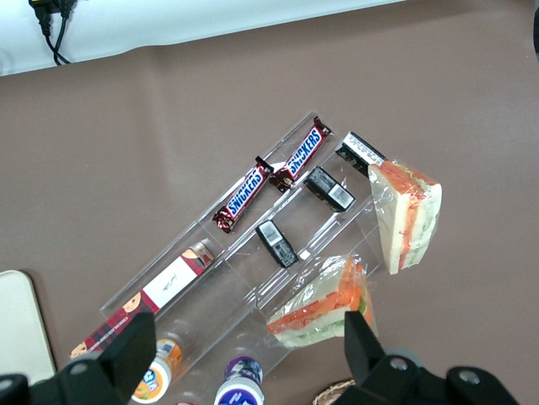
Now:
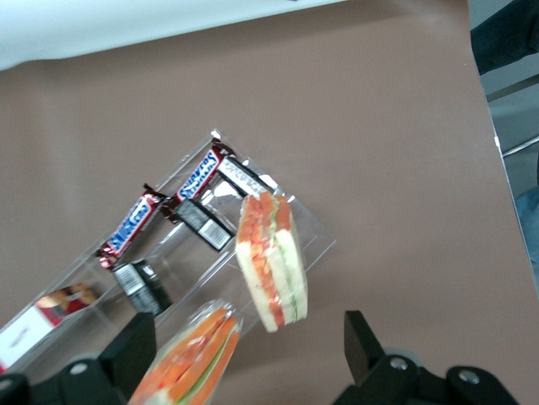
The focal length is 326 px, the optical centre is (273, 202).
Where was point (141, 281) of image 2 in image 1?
[279, 235]
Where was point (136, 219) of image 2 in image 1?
[250, 187]
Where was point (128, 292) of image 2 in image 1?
[270, 243]
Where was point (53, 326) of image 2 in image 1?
[196, 274]
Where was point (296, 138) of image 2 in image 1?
[380, 120]
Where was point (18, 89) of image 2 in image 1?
[130, 72]
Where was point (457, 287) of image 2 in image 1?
[517, 249]
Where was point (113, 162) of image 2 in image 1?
[218, 138]
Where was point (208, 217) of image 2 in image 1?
[334, 182]
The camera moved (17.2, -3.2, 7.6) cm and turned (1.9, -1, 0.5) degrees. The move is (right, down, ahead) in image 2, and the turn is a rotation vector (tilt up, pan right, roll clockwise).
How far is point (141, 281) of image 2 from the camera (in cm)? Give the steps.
Same point in image 1: (279, 235)
Lens distortion: small
With the camera's turn undone = (279, 235) rotated by (-1.9, 1, -0.5) degrees = (285, 246)
Disparity in x = 285 - 141 = 144 px
Pixels from centre = 285 - 273 = 12 px
Depth = (focal length · move right - pixels from centre · move ahead) / disparity = (326 · 17.2 - 12 · 7.6) / 144 = (5607.2 - 91.2) / 144 = 5516 / 144 = 38.3 cm
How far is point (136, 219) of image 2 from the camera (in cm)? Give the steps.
Same point in image 1: (250, 187)
Lens distortion: small
With the camera's turn undone = (250, 187) rotated by (-1.9, 1, -0.5) degrees = (256, 198)
Disparity in x = 256 - 136 = 120 px
Pixels from centre = 256 - 273 = -17 px
Depth = (focal length · move right - pixels from centre · move ahead) / disparity = (326 · 17.2 - (-17) · 7.6) / 120 = (5607.2 - (-129.2)) / 120 = 5736.4 / 120 = 47.8 cm
